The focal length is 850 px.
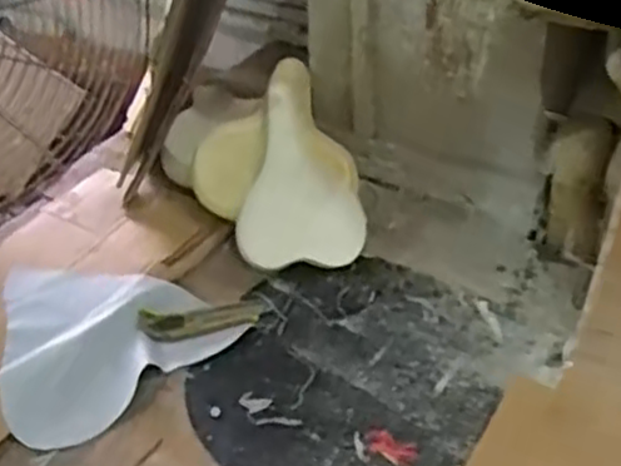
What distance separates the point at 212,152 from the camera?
1101 millimetres

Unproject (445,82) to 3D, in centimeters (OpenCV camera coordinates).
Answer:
(17.3, -19.4, 109.1)

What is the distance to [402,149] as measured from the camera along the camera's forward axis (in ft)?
3.89

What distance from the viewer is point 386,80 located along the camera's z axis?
1149 millimetres

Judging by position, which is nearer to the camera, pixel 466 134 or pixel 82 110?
pixel 466 134

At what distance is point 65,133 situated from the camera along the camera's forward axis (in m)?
1.40

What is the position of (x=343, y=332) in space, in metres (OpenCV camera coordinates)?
(0.038, 0.115, 0.983)

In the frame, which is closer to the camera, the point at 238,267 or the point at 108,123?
the point at 238,267

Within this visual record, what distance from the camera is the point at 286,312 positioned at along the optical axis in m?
1.01

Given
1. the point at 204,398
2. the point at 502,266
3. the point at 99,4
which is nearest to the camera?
the point at 204,398

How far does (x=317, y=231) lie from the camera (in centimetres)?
105.4

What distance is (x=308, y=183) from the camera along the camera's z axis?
106.1 cm

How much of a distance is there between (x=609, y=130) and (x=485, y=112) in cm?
15.5

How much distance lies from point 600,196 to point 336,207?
0.33 metres

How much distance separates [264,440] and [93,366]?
0.728ft

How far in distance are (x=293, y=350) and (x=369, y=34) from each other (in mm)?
435

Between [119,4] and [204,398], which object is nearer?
[204,398]

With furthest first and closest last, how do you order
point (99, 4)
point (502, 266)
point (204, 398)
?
point (99, 4)
point (502, 266)
point (204, 398)

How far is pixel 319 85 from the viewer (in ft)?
3.97

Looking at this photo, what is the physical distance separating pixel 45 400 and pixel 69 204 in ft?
1.12

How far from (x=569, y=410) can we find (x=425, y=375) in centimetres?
15.4

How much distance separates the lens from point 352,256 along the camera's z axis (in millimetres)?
1063

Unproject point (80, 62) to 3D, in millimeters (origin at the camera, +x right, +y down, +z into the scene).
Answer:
(-368, -274, 1356)
